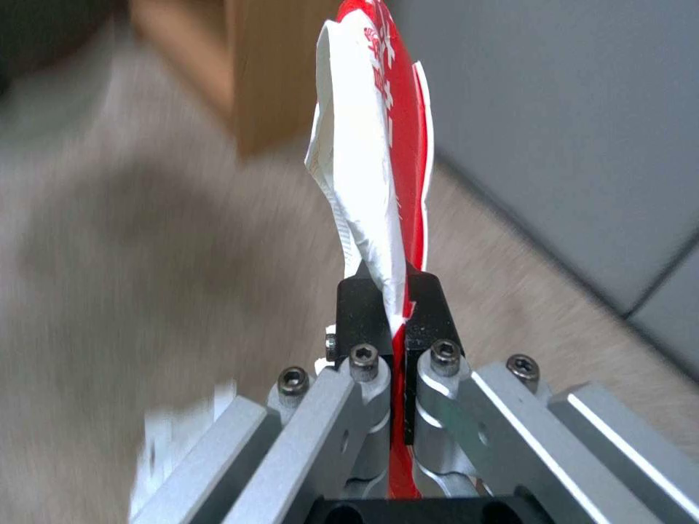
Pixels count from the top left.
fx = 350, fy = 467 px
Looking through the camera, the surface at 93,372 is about 36.0 cm away.
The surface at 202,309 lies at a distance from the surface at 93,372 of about 11.4 cm.
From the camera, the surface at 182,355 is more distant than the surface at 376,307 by 26.7 cm.
